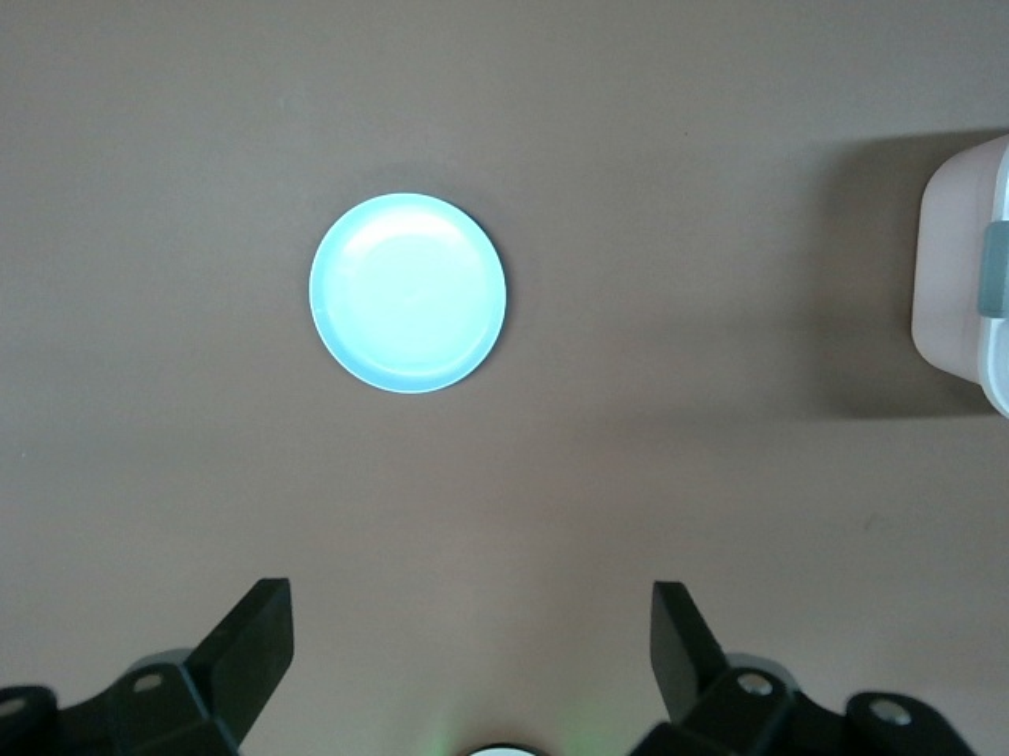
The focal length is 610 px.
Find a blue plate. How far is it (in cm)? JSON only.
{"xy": [407, 276], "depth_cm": 57.4}
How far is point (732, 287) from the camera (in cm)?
56.6
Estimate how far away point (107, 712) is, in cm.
9.8
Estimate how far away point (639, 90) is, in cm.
53.4
